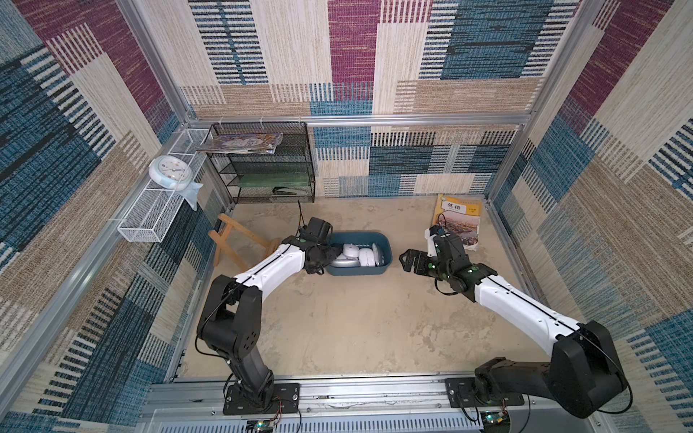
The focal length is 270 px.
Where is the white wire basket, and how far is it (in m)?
(174, 170), 0.767 m
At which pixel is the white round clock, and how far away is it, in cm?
(171, 171), 76.2 cm
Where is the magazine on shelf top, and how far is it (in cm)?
(241, 141), 91.8 cm
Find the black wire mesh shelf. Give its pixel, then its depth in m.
(286, 175), 1.138 m
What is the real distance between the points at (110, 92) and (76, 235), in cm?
34.8
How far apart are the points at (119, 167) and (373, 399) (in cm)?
89.3
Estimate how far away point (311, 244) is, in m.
0.670
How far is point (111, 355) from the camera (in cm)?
65.2
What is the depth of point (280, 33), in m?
0.756
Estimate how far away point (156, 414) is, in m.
0.725
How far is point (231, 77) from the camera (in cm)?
84.6
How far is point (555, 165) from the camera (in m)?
0.872
